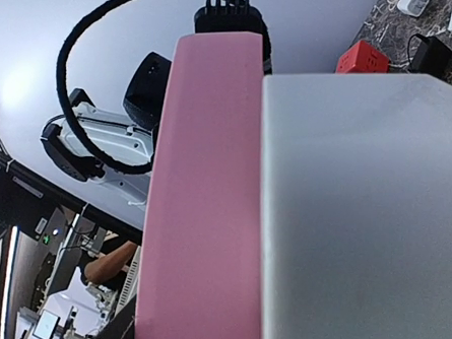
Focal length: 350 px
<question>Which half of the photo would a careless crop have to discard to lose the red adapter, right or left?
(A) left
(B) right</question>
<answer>(B) right</answer>
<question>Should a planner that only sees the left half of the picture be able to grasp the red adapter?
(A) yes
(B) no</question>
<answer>(B) no</answer>
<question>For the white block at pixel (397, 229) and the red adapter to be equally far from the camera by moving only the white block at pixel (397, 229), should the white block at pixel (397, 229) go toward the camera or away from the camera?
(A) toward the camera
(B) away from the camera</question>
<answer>(B) away from the camera</answer>
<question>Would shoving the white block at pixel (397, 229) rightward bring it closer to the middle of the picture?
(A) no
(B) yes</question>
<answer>(A) no</answer>
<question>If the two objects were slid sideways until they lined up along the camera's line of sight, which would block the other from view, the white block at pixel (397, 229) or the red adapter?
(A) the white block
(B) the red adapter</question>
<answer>(A) the white block</answer>
